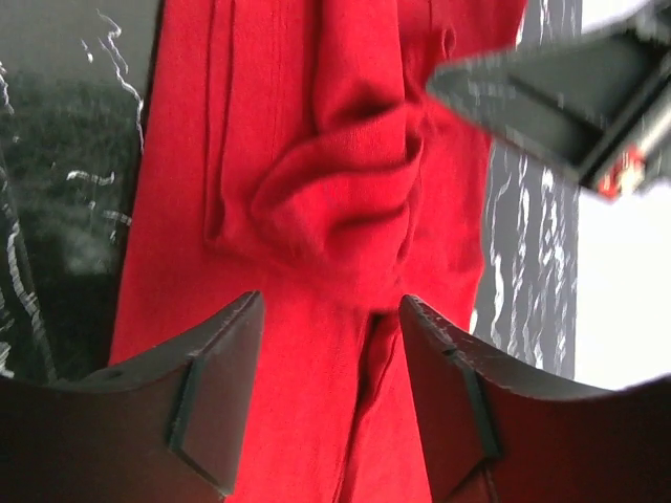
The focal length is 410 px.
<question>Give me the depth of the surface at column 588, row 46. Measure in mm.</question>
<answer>approximately 166 millimetres</answer>
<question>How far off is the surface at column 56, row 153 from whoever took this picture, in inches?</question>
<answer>approximately 4.9 inches</answer>
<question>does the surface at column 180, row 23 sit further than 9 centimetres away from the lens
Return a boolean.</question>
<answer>true</answer>
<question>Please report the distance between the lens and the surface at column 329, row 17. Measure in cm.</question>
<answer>approximately 17.2 centimetres</answer>
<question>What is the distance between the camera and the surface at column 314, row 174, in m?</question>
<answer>approximately 0.169 metres</answer>
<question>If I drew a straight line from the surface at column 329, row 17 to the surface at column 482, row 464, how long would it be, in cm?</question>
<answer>approximately 17.4 centimetres</answer>
